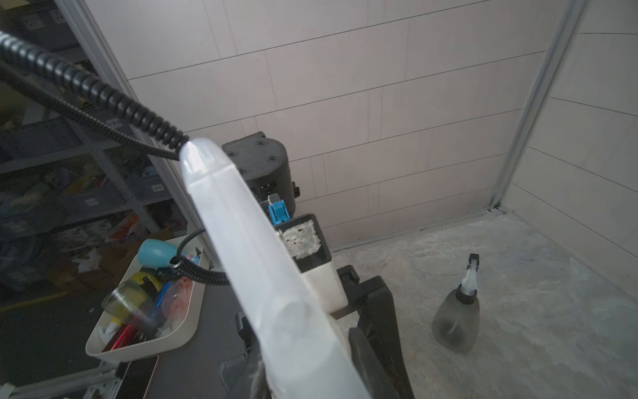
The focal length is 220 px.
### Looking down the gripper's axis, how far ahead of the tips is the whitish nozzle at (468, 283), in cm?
Something like 26.0 centimeters.

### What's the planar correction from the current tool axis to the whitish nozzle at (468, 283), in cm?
Shift 29.8 centimeters to the right and 21.2 centimeters down.

